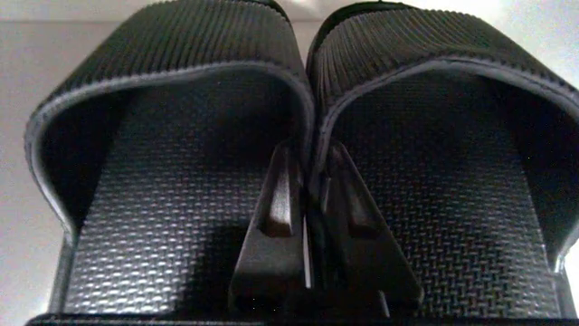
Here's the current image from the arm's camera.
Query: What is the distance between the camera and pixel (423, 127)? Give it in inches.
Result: That's 8.7 inches.
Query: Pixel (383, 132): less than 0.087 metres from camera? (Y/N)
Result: N
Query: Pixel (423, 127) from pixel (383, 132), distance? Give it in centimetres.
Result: Around 3.2 centimetres.
